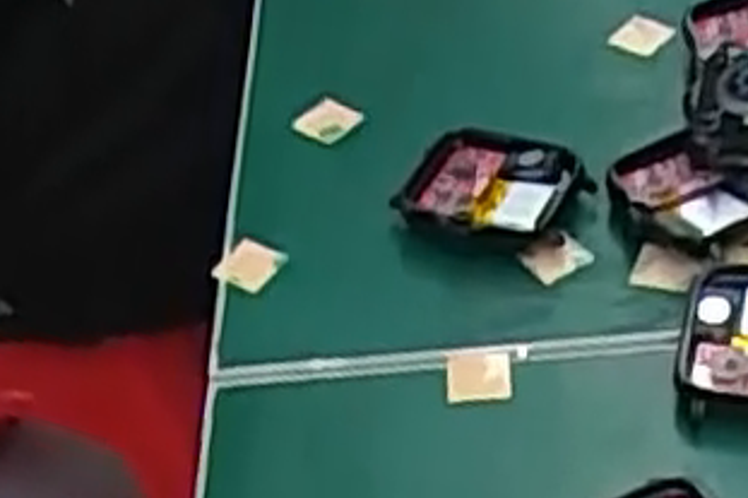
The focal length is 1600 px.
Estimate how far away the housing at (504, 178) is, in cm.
42.4
